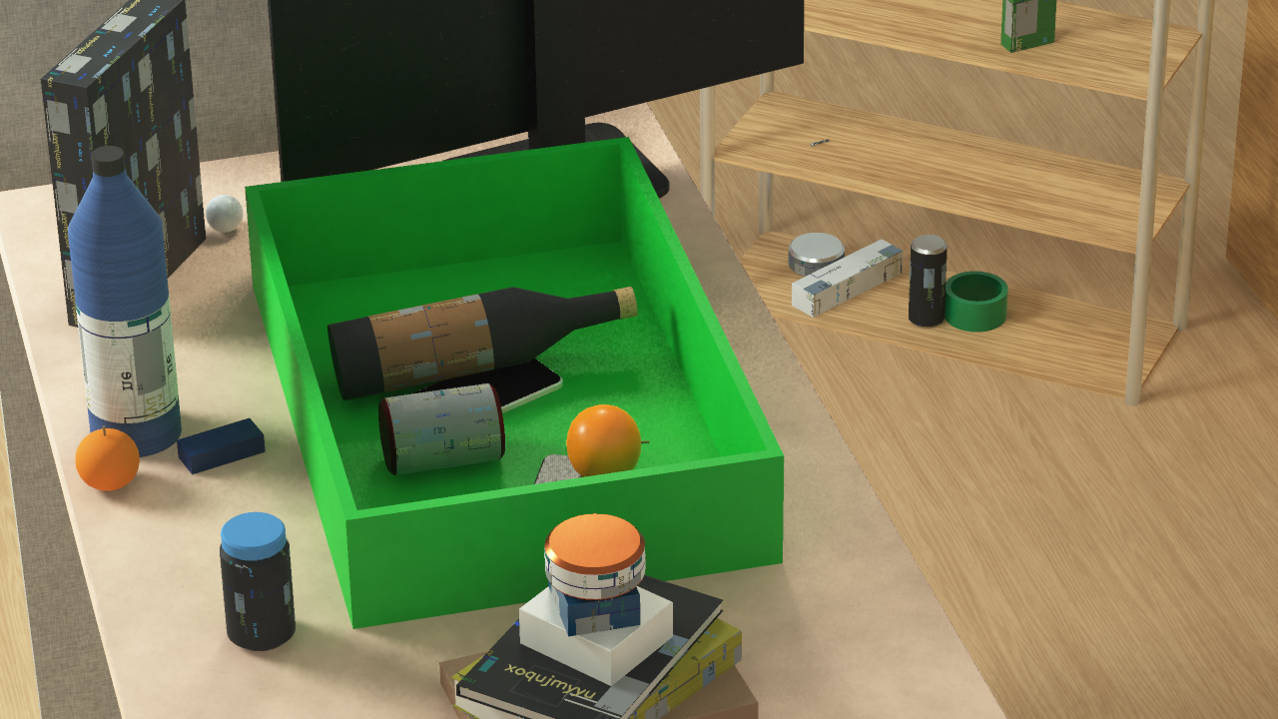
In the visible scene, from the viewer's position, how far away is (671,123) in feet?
19.543

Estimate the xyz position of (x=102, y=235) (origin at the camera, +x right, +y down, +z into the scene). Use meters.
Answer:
(-0.497, -0.115, 3.407)

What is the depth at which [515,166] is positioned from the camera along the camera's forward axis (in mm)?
3777

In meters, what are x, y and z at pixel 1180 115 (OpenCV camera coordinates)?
(0.877, -0.395, 5.960)

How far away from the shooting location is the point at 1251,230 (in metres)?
5.472

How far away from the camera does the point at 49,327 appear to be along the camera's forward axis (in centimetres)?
373.3

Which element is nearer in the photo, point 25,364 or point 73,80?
point 73,80

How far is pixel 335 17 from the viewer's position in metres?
3.735

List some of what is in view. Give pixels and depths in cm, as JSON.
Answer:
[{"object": "bottle", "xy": [124, 309], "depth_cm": 344.4}, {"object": "ball", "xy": [224, 213], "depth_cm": 385.9}]

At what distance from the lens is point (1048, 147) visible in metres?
5.878

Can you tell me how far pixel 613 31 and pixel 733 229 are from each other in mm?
1793

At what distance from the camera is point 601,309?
362.3cm

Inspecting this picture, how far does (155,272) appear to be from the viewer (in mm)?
3445

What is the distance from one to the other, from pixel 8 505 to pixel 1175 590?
159.7cm

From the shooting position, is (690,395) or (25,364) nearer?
(690,395)

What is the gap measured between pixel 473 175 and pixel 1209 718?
4.634ft

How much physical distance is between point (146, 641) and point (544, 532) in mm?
369

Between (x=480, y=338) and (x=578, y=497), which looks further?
(x=480, y=338)
